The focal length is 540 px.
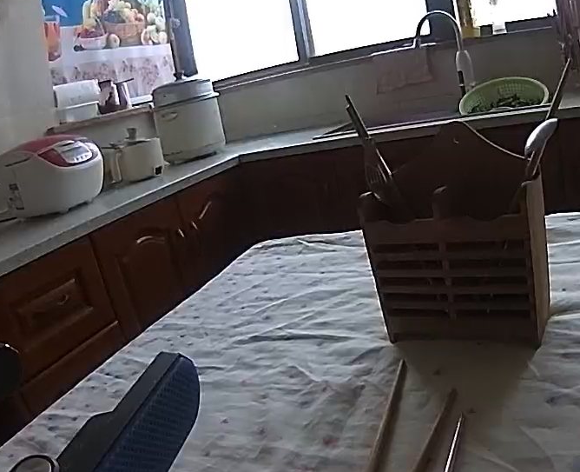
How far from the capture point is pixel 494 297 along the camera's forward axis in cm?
41.4

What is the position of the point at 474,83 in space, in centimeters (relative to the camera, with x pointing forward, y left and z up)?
(180.7, -65.8, 55.8)

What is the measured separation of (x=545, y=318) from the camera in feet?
1.39

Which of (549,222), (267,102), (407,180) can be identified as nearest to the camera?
(407,180)

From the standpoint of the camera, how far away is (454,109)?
1.91m

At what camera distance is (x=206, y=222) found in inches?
66.93

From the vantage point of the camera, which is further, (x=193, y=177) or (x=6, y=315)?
(x=193, y=177)

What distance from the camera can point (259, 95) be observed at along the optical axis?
7.920 ft

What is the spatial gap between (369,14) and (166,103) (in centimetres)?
99.7

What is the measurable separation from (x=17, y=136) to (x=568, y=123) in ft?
5.80

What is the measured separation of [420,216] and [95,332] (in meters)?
1.04

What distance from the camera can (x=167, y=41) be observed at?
258.1 centimetres

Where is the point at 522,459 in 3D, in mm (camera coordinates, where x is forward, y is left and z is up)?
(288, -136, -142)

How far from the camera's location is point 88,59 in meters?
2.12

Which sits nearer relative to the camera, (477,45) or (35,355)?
(35,355)

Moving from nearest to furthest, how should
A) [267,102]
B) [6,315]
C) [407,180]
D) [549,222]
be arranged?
[407,180], [549,222], [6,315], [267,102]

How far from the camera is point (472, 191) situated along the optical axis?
0.44 meters

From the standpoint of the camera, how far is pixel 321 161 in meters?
1.72

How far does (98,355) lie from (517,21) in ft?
6.17

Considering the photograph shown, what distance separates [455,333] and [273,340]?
0.625 feet

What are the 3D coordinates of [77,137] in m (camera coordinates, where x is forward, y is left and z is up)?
(1.518, 0.656, 0.279)

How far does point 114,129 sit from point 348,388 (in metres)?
1.90

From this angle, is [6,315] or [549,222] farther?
[6,315]
